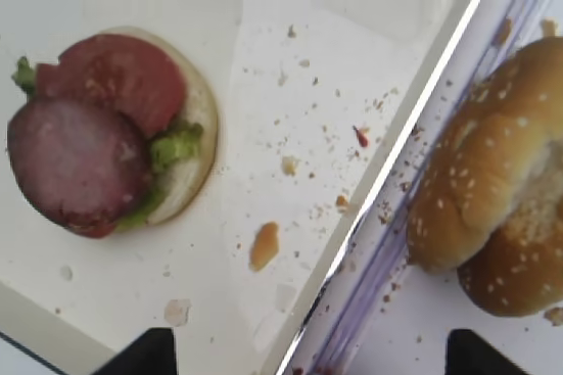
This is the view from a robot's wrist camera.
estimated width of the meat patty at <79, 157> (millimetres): 60
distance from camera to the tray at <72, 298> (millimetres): 248
